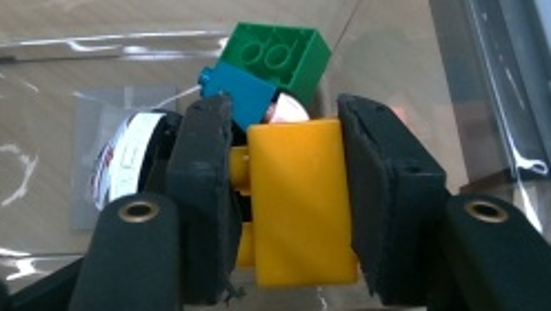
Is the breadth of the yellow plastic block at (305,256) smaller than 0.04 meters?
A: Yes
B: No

A

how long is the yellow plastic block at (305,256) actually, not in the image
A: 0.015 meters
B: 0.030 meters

B

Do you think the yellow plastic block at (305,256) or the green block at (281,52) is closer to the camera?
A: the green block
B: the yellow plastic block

B

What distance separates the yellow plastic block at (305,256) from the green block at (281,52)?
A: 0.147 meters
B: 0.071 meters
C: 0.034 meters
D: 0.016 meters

A

